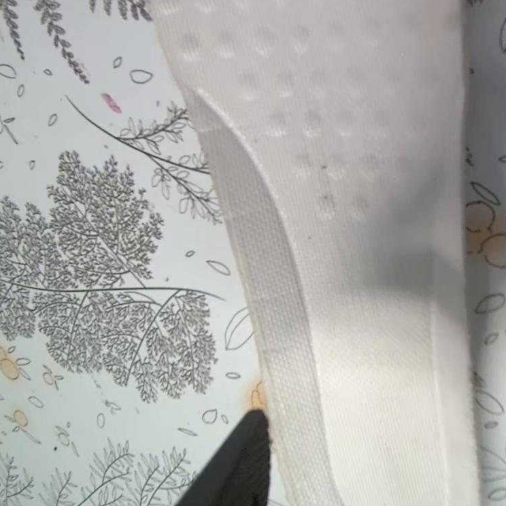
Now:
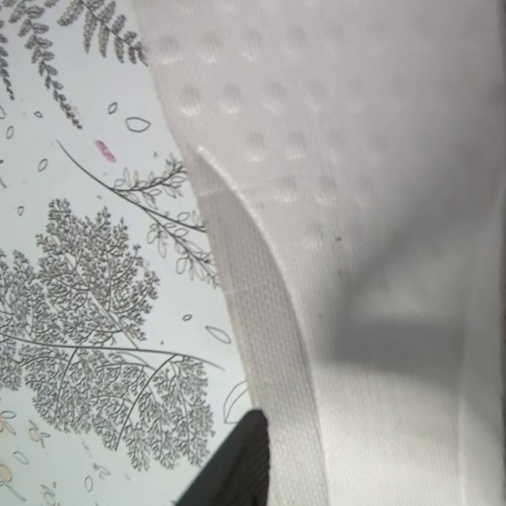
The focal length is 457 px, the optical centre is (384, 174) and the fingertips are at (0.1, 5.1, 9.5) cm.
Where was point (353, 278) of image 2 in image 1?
[338, 203]
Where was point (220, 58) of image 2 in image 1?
[215, 8]
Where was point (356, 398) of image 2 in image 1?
[342, 310]
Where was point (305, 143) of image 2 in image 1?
[292, 81]
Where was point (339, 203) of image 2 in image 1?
[324, 135]
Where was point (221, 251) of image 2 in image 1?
[221, 184]
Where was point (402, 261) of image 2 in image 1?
[382, 183]
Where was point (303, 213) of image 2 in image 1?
[292, 145]
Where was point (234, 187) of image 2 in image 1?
[231, 124]
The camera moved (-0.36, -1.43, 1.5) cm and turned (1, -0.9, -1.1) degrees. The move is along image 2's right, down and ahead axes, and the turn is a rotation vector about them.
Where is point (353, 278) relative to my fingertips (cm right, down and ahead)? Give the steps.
Match in image 1: (338, 203)
Lens distortion: small
With the camera's turn undone = (338, 203) rotated by (-1, 0.9, 1.1) degrees = (345, 210)
Shift in y = 210 - 278 = -68 px
Pixels from centre = 210 - 174 = 36 px
Depth = (focal length * move down - pixels from centre * move ahead) / shift = (457 * (-1.43) - 36 * 1.5) / (-68) = (-653.51 - 54) / (-68) = -707.51 / (-68) = 10.4 cm
Right of the camera ~ -0.7 cm
Down from the camera ~ 2.2 cm
From the fingertips = (right, down, depth) - fingertips = (-0.7, 2.2, 10.4) - (0.1, 5.1, 9.5) = (-0.8, -2.9, 0.9) cm
Between the fingers? no
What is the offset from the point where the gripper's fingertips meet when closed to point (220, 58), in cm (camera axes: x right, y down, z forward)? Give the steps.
Match in image 1: (215, 8)
Lens distortion: small, but non-square pixels can throw off triangulation
Depth by eye ~ 10.1 cm
Right of the camera ~ -3.6 cm
Down from the camera ~ -2.4 cm
From the fingertips = (right, down, depth) - fingertips = (-3.6, -2.4, 10.1) - (0.1, 5.1, 9.5) = (-3.7, -7.5, 0.6) cm
Between the fingers? no
